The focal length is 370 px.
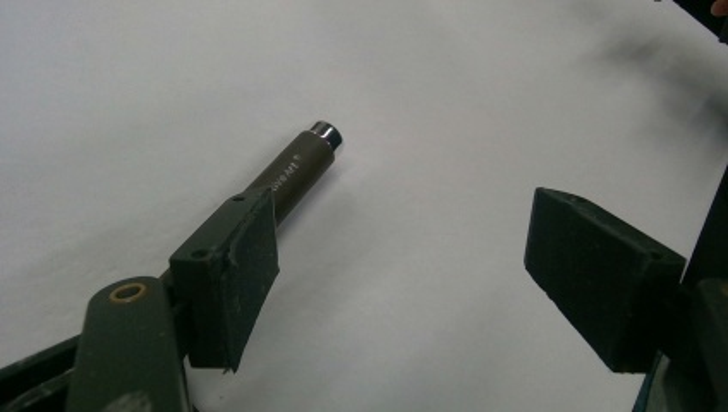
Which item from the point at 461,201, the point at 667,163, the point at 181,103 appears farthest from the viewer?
the point at 667,163

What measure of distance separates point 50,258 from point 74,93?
0.07m

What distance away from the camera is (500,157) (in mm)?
221

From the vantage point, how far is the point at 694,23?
42.6cm

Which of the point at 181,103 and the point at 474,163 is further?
the point at 474,163

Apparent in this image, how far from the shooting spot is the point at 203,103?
0.17 meters

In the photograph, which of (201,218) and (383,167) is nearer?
(201,218)

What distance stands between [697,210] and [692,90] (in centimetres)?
15.9

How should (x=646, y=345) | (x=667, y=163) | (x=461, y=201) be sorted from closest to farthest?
1. (x=646, y=345)
2. (x=461, y=201)
3. (x=667, y=163)

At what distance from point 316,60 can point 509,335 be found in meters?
0.17

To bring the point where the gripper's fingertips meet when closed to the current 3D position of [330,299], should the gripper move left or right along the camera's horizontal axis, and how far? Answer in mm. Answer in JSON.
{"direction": "left", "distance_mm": 23}

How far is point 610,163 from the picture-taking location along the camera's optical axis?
0.838ft

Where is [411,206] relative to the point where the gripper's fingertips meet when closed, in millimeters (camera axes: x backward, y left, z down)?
(-71, -13, -2)

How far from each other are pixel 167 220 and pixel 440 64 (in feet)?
0.62

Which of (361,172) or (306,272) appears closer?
(306,272)

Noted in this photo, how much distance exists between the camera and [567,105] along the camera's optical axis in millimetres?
271

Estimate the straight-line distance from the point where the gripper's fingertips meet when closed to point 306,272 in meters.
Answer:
0.06

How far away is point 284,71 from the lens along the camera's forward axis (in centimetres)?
19.6

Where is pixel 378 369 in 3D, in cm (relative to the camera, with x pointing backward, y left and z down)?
(-14.3, -0.5, 6.3)

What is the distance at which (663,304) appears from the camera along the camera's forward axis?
69 mm

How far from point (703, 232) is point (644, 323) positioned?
0.26 m

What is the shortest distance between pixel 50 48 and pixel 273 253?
14.8cm

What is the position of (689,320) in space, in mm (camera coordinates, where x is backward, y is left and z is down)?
(-64, -56, 20)

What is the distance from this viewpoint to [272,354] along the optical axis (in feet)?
0.44

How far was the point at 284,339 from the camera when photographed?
13.6 cm

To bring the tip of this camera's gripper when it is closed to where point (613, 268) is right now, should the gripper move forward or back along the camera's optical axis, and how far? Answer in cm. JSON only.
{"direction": "back", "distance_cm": 3.8}

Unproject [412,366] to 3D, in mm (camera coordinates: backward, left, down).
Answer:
(-148, -19, 64)
